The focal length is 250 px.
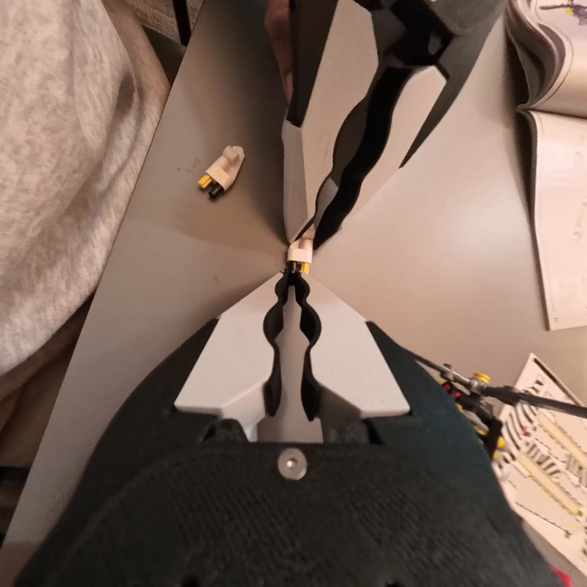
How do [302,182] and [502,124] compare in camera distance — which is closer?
[302,182]

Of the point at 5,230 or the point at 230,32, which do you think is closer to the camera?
the point at 5,230

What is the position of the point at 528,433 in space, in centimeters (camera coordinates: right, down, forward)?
(18.1, 10.8, 19.0)

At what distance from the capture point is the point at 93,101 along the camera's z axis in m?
0.119

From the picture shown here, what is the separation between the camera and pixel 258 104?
163 millimetres

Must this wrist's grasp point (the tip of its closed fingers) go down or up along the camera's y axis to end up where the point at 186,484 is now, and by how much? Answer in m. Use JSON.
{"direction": "down", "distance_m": 0.051}

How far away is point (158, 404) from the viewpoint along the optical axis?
2.55 inches

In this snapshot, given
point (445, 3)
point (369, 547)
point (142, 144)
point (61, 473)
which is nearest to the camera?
point (369, 547)

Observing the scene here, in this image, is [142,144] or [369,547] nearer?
[369,547]

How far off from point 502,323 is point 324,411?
0.199m

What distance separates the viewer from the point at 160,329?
13.8cm

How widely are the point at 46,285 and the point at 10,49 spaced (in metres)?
0.092

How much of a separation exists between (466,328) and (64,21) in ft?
0.908

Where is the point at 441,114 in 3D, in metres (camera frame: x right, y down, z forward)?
(0.076, -0.092, 0.126)

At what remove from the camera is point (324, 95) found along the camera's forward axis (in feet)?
0.331

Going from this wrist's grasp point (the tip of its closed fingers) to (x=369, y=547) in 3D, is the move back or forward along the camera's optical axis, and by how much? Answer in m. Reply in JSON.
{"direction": "back", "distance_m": 0.113}

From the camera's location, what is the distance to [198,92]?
15.4cm

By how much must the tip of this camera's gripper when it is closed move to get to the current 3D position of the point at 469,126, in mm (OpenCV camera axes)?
(145, -124, 51)

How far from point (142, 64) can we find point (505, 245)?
300 millimetres

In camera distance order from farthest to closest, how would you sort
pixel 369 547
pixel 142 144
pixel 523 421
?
1. pixel 523 421
2. pixel 142 144
3. pixel 369 547

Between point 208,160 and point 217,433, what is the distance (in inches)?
6.00

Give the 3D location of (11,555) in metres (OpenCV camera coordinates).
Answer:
(-0.132, 0.122, 0.115)

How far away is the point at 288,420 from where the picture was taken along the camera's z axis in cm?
15.0

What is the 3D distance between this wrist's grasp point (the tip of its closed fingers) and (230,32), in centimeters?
16.3

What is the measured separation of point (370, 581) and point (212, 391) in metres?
0.049

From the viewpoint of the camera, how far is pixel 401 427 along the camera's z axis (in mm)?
60

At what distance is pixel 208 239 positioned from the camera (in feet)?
0.487
